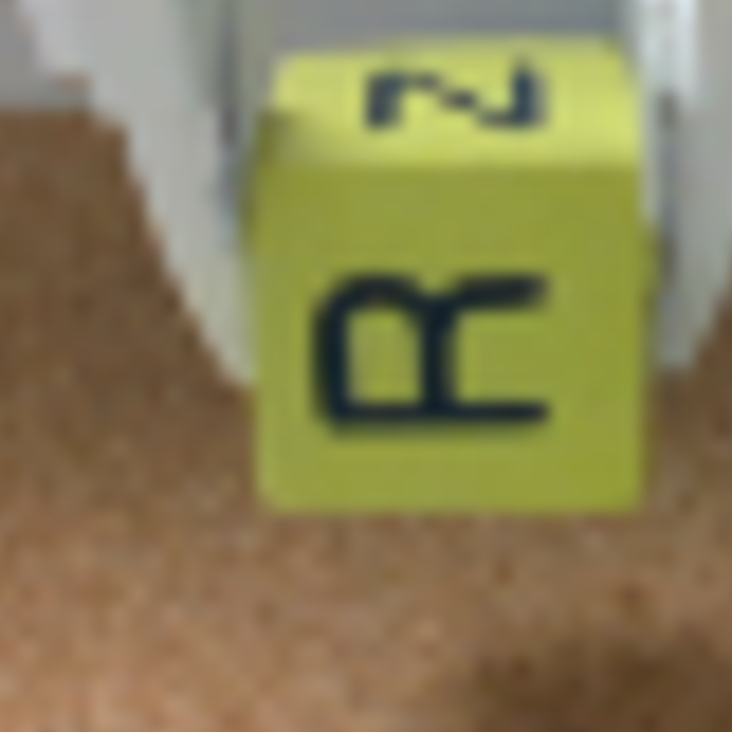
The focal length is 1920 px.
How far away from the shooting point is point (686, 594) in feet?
0.805

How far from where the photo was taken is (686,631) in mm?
238

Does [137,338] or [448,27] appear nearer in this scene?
[137,338]

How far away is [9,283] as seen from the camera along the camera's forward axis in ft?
1.176

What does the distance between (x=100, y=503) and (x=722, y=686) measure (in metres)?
0.094

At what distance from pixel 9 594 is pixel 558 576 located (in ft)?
0.231

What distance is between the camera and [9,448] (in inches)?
11.52

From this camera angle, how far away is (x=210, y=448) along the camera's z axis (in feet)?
0.949

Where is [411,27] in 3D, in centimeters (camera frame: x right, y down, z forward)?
(1.1, -8.2, 46.4)

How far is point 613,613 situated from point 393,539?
0.034 m

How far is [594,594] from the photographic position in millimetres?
247

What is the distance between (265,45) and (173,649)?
254mm

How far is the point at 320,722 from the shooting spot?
0.224 metres

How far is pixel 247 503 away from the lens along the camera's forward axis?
27.3 cm

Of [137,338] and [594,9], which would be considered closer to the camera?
[137,338]

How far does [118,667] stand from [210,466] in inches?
2.08

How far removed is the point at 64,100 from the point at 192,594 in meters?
0.247

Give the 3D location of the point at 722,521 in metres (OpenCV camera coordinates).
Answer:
(0.049, 0.021, 0.262)

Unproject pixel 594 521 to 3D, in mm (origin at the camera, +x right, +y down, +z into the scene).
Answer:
(31, 21, 264)

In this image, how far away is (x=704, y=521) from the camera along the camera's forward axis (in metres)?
0.263
